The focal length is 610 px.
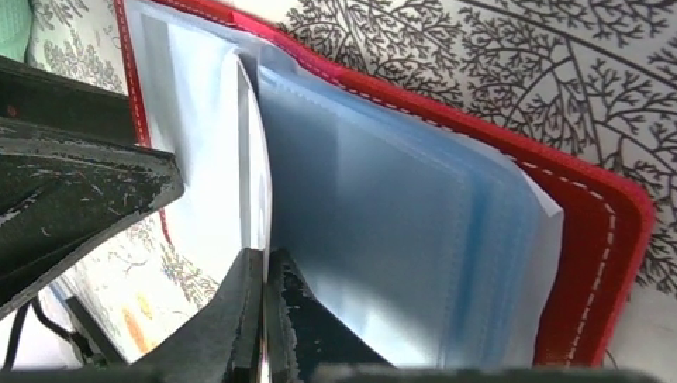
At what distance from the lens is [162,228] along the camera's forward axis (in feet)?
0.805

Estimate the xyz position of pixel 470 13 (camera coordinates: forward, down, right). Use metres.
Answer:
(0.098, -0.028, 0.020)

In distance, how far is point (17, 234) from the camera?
0.161 metres

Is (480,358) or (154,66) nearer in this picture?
(480,358)

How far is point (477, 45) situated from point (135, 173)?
10.8 centimetres

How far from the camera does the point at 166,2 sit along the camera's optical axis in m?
0.164

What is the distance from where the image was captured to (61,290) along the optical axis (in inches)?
20.68

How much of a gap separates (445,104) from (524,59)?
18 millimetres

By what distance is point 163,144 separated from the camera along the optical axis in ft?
0.628

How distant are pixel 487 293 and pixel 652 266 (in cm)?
2.4

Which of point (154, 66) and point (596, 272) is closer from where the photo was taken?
point (596, 272)

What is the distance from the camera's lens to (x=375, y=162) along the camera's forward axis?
115mm

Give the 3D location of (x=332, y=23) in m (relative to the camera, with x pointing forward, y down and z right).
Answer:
(0.122, -0.034, -0.001)

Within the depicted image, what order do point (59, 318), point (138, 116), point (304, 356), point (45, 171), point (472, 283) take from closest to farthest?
point (304, 356)
point (472, 283)
point (45, 171)
point (138, 116)
point (59, 318)

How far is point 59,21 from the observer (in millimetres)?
255

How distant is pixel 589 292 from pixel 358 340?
0.036m

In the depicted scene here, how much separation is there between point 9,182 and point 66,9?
4.67 inches

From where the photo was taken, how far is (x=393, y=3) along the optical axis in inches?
4.28

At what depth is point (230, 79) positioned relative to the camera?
0.149 m

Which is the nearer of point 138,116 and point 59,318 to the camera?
point 138,116

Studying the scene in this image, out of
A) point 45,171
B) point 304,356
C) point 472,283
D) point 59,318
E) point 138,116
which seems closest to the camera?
point 304,356

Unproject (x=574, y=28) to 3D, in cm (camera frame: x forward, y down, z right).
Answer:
(8.6, -2.2, 3.2)

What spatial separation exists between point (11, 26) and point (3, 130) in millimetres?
145
